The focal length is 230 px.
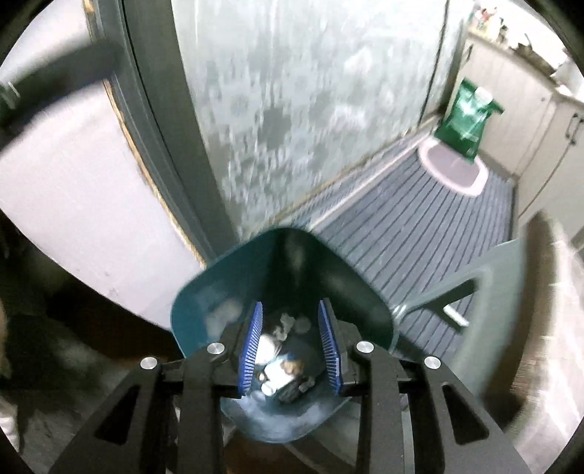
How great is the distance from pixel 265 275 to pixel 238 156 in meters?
0.198

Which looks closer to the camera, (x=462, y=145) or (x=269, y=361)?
(x=269, y=361)

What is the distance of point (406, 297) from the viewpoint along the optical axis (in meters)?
0.536

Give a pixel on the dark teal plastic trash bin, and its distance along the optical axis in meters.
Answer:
[213,281], 0.291 meters

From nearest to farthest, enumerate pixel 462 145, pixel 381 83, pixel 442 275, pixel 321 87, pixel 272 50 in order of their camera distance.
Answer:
pixel 272 50
pixel 321 87
pixel 381 83
pixel 442 275
pixel 462 145

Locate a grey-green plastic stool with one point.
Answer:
(491,277)

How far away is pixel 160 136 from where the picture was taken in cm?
19.1

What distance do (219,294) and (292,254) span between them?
0.420 feet

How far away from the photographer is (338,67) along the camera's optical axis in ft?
1.022

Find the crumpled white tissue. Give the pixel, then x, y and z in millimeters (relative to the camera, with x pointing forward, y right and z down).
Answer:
[270,342], at (467, -47, 235)

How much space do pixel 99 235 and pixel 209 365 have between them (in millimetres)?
204

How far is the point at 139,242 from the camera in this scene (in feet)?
0.727

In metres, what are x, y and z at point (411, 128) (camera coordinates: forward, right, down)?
(0.759, 0.486, -0.445)

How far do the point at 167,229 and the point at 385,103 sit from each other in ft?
1.929

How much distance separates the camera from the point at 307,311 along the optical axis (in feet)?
1.550

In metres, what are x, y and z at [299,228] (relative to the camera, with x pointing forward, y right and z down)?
(0.308, 0.011, -0.011)

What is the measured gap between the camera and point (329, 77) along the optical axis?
0.318 metres

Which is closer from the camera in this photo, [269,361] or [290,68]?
[290,68]

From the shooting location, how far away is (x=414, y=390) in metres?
0.059

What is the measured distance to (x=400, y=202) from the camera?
2.369ft
